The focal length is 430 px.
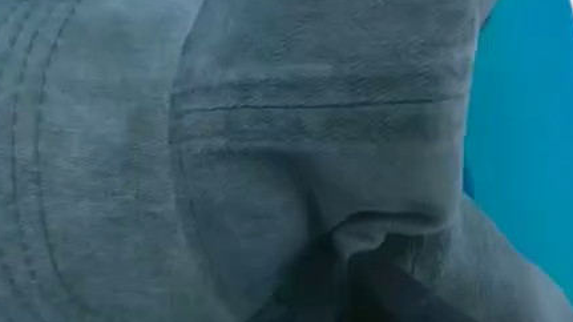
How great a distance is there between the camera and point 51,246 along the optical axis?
4.51 inches

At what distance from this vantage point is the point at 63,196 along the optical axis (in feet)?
0.37

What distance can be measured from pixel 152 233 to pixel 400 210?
63mm

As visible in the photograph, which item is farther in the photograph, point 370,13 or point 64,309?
point 64,309

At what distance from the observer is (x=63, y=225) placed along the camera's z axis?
0.11 m

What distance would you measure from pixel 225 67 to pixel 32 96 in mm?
55

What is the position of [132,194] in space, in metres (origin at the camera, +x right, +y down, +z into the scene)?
(-0.040, 0.009, 0.112)

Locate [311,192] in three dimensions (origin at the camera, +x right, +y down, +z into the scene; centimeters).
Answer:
(0.6, 0.7, 10.2)

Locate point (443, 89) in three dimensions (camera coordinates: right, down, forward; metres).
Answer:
(0.034, -0.015, 0.093)

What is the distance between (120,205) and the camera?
112 millimetres

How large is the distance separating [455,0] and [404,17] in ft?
0.04

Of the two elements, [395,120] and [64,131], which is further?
[64,131]

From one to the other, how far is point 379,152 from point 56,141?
8.3cm

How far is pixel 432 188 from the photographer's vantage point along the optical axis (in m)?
0.10

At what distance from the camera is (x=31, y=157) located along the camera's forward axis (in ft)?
0.38

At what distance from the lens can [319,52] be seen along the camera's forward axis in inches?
3.86

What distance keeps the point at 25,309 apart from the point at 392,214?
10.1 centimetres

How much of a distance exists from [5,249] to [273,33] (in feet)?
0.30

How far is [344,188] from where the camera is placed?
9.9cm

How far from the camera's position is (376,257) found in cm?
9.3
